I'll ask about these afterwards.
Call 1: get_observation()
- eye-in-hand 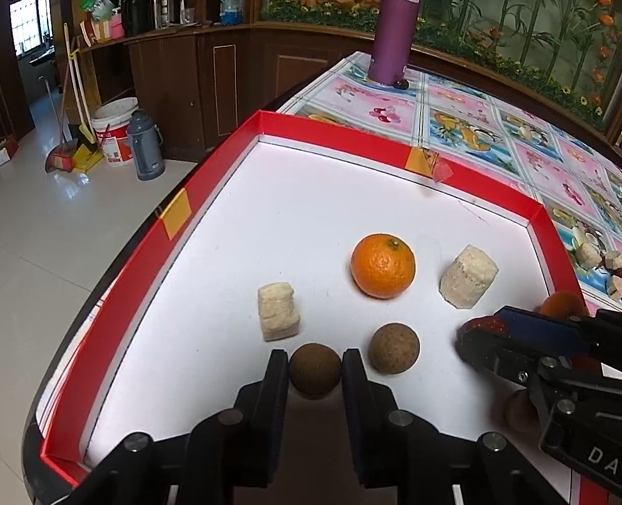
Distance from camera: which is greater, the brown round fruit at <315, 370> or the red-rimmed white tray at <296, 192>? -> red-rimmed white tray
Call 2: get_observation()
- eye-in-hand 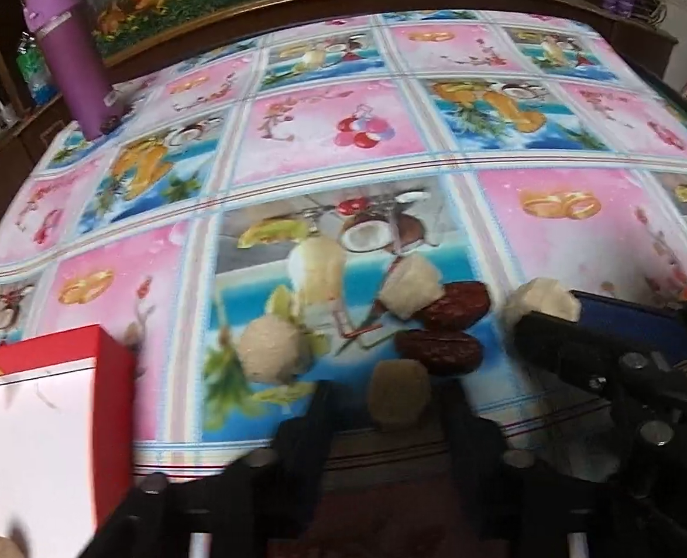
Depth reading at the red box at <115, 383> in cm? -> 12.6
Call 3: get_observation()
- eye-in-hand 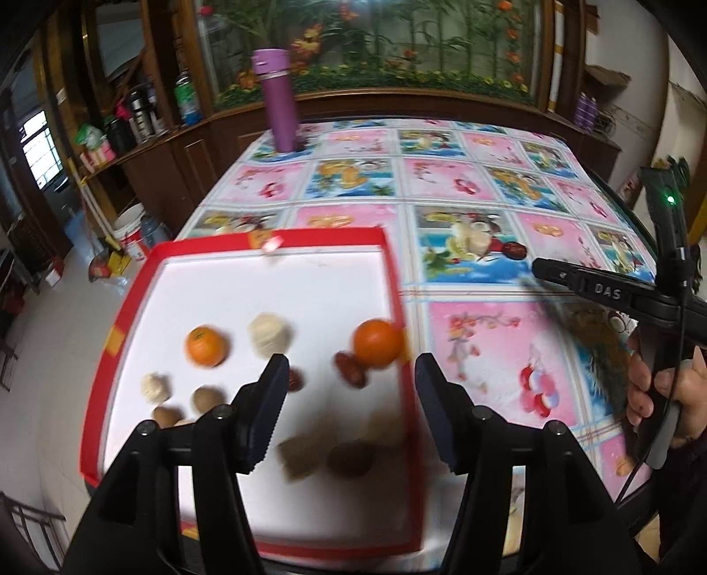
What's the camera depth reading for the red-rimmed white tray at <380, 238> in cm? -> 25.7
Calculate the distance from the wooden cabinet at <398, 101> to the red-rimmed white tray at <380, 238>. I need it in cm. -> 112.9
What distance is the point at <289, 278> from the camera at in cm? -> 24.9
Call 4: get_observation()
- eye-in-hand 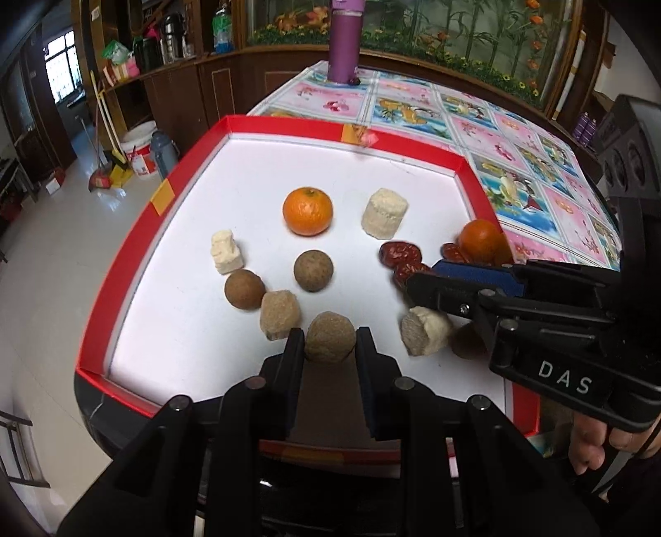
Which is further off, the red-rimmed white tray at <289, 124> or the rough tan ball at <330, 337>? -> red-rimmed white tray
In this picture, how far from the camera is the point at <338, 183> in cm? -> 20.6
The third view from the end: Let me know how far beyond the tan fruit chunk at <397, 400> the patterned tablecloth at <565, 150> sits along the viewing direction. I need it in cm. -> 8.9
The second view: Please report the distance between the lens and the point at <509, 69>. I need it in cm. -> 28.6
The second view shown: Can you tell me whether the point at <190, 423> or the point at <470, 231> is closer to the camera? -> point at <190, 423>
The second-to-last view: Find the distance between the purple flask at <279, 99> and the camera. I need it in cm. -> 39.2
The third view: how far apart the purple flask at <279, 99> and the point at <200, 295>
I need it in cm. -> 38.6
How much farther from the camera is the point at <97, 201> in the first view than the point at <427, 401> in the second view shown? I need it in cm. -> 119.3
